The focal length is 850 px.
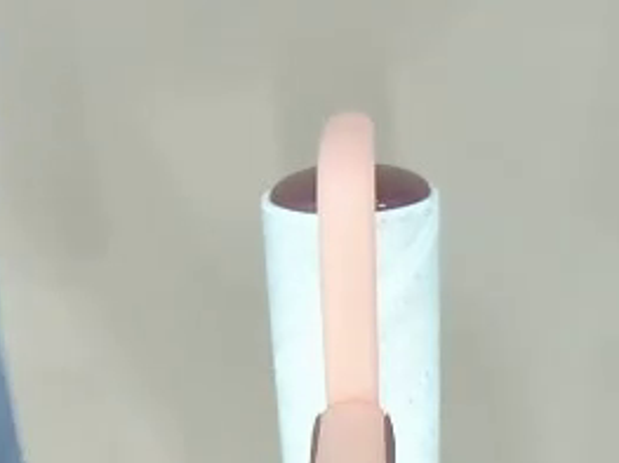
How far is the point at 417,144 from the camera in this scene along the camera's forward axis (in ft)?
1.185

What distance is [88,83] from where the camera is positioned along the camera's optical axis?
1.177ft

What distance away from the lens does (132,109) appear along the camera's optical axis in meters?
0.361

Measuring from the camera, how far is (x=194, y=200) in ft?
1.208

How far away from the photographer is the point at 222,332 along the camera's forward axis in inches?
14.96

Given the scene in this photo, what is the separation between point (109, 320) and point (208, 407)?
6.1cm

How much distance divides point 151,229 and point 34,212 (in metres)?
0.055

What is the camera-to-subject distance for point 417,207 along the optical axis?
0.200m

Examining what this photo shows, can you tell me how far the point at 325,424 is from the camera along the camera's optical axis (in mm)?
164

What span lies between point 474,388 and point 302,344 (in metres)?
0.197

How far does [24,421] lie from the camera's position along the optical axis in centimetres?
39.1

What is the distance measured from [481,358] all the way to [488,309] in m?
0.024

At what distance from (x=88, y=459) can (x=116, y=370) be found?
0.050 metres

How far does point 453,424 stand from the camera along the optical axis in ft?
1.265

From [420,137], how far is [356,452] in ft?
0.737

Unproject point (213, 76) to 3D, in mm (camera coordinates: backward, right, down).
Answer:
(-358, -41, -66)

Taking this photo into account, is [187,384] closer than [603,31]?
No

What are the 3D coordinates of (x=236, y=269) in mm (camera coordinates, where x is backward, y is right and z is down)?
(-374, -32, 16)

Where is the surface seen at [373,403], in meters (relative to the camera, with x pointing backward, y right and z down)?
(-0.171, 0.013, 0.035)
